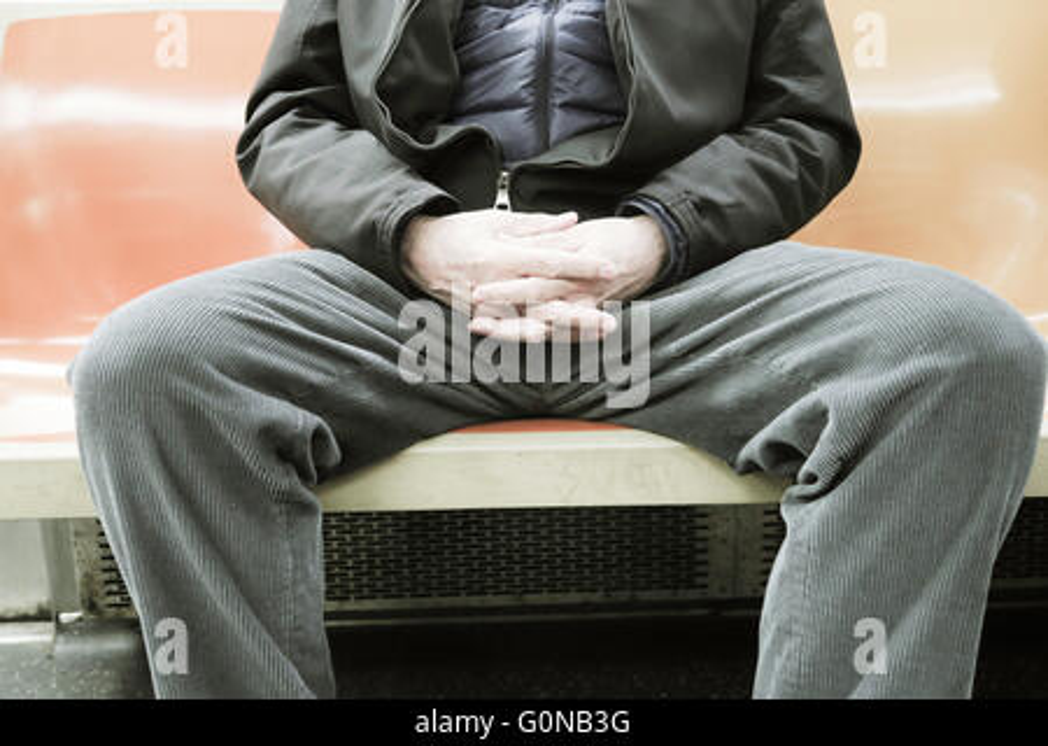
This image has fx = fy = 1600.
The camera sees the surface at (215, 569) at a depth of 1.1 metres.
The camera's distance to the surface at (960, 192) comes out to 1.6 metres.
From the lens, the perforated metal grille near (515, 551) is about 1.6 metres away.
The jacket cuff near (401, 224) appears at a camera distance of 1.2 metres.
